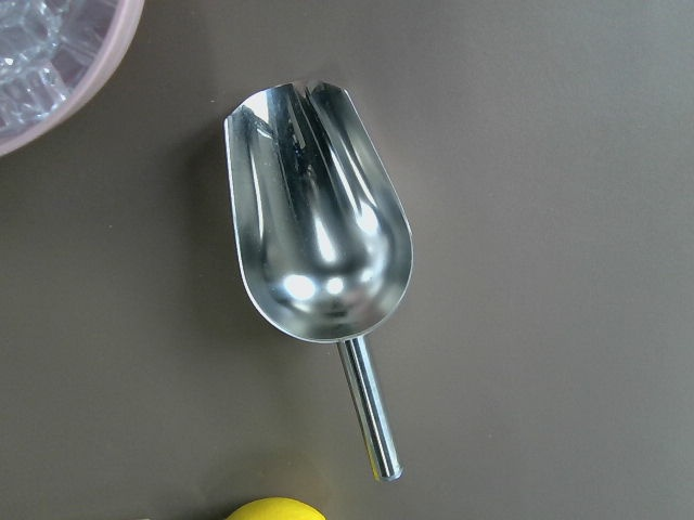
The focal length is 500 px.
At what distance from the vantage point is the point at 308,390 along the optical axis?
0.35m

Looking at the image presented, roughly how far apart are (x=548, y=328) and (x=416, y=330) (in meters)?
0.09

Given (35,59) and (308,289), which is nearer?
(35,59)

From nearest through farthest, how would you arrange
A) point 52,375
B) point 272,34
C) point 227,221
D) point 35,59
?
1. point 35,59
2. point 272,34
3. point 227,221
4. point 52,375

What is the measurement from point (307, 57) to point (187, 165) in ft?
0.31

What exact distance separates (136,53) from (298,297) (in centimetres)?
16.5

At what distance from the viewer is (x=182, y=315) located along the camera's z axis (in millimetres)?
326

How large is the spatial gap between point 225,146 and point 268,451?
215 millimetres

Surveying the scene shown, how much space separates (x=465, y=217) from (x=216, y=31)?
183 millimetres

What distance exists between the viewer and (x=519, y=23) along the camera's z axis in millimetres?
288

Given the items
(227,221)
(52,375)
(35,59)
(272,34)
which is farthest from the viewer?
(52,375)

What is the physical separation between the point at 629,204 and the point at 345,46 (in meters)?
0.21

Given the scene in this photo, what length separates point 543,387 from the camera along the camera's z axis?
1.180 feet

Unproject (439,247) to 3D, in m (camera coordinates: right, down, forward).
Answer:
(0.059, -0.007, 0.324)

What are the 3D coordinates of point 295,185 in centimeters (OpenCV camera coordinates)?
(-3.0, -4.1, 28.6)

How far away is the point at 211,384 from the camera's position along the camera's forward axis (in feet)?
1.12

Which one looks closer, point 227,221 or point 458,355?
point 227,221

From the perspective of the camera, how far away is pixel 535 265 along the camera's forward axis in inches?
13.07

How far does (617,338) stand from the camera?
35.2 cm

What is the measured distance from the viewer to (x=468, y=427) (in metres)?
0.36

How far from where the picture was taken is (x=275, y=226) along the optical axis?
0.29 metres

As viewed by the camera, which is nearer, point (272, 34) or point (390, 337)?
point (272, 34)

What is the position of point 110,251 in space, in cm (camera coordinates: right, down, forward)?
(-14.7, -0.4, 31.0)
